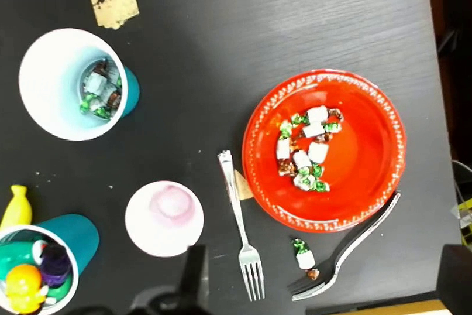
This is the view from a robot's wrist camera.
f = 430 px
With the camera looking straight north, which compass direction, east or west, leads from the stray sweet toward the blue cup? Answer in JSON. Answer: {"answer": "west"}
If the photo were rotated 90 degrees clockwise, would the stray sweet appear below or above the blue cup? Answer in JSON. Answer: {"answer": "below"}
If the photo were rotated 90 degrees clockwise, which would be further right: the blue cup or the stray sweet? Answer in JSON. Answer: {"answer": "the blue cup"}
